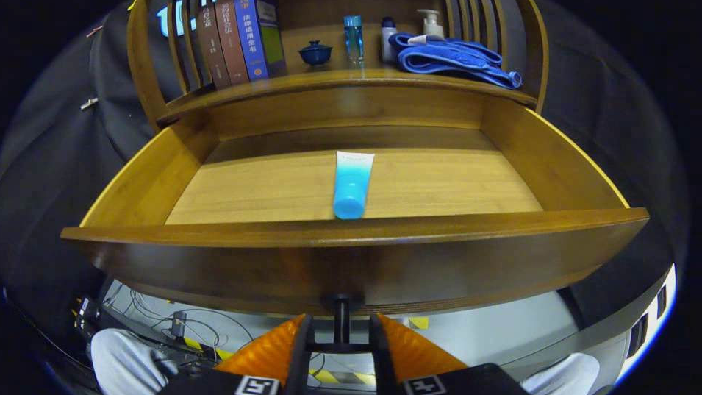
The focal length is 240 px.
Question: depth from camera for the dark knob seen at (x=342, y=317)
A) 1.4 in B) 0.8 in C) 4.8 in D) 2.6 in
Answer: C)

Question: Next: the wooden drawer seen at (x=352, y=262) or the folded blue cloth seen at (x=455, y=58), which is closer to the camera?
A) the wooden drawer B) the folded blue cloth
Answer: A)

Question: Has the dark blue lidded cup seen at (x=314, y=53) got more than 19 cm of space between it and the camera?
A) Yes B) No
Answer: A)

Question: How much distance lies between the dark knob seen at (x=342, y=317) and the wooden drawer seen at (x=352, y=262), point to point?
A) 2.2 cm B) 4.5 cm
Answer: B)

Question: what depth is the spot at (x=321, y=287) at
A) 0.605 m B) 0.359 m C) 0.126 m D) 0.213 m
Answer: C)

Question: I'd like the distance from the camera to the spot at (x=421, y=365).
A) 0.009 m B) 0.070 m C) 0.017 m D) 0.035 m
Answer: B)

